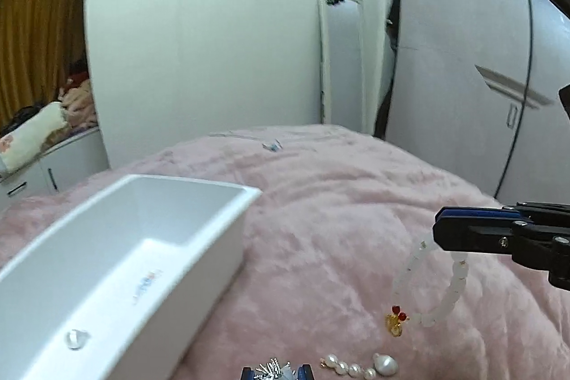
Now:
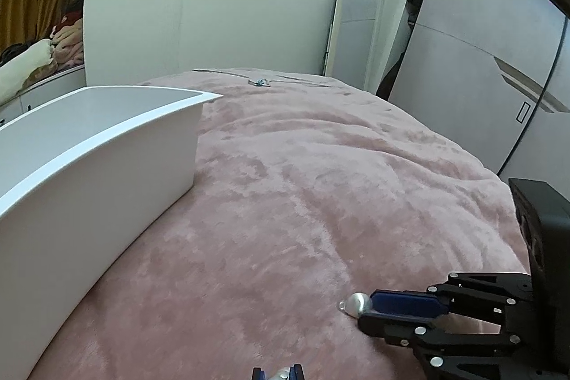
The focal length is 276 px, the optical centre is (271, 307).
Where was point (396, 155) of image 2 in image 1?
[401, 204]
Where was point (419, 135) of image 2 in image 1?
[420, 175]
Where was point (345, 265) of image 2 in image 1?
[371, 316]
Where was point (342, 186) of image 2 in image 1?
[361, 247]
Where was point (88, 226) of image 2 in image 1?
[185, 312]
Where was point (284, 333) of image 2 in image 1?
[333, 375]
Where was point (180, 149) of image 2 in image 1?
[236, 240]
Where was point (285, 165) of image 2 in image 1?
[313, 234]
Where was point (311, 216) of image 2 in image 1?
[340, 280]
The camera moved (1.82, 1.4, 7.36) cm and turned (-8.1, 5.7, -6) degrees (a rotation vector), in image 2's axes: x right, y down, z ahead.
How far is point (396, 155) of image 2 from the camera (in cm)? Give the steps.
In image 1: (401, 204)
Lens distortion: too large to triangulate
Estimated depth ≈ 34.5 cm
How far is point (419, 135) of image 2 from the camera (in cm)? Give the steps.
In image 1: (420, 175)
Lens distortion: too large to triangulate
Estimated depth ≈ 40.4 cm
